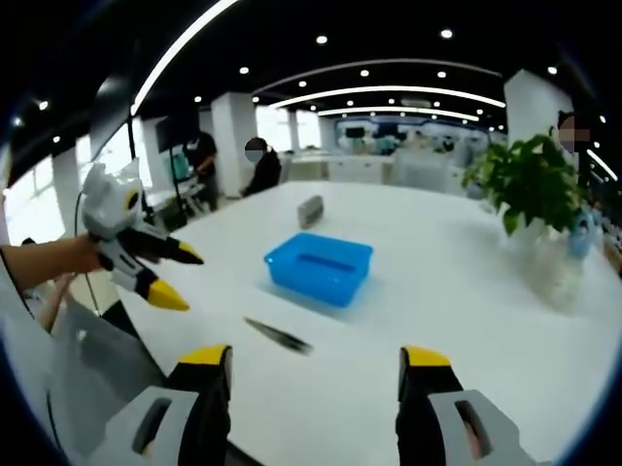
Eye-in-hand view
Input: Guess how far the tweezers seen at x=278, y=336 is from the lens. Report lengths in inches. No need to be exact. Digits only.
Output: 11
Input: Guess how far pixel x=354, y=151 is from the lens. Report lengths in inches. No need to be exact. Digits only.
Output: 207
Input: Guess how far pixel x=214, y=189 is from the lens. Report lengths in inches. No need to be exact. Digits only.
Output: 91
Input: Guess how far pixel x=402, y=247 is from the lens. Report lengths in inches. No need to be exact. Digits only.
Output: 18
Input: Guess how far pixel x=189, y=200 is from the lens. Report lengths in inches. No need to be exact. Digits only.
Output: 77
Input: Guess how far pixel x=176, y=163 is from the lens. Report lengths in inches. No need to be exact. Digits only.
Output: 56
